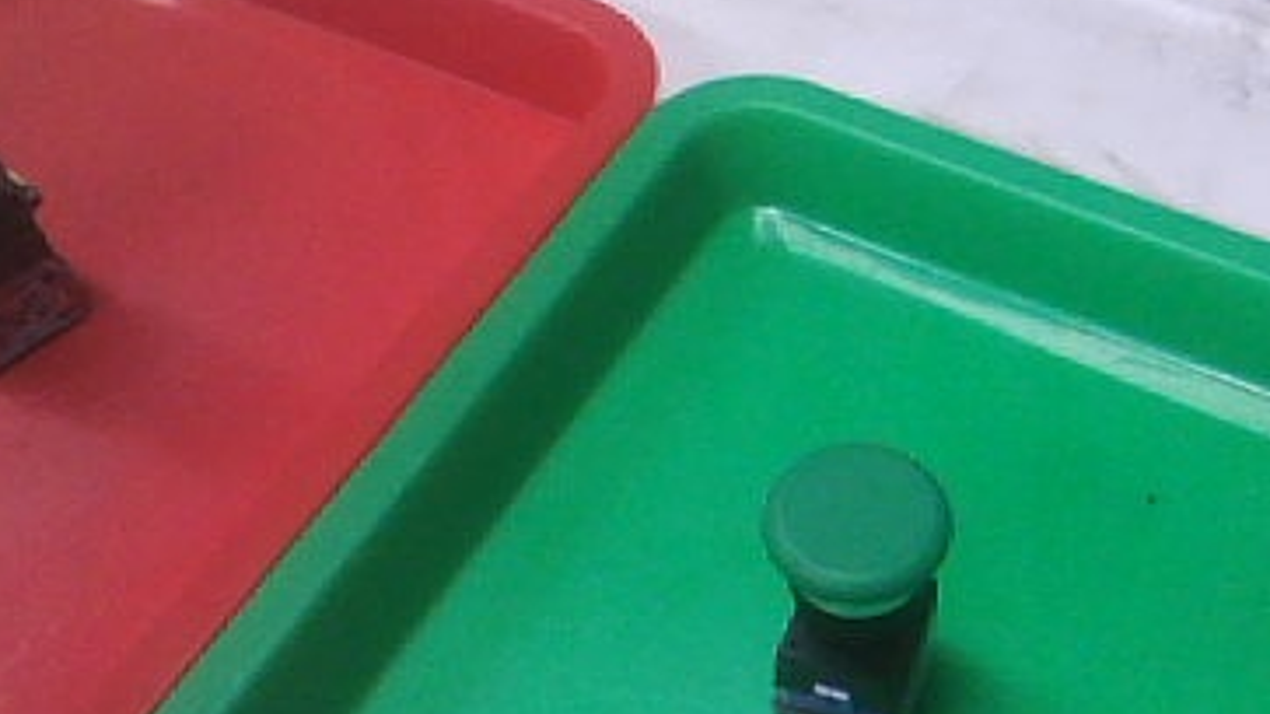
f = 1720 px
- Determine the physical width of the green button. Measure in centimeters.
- roughly 3.7 centimeters
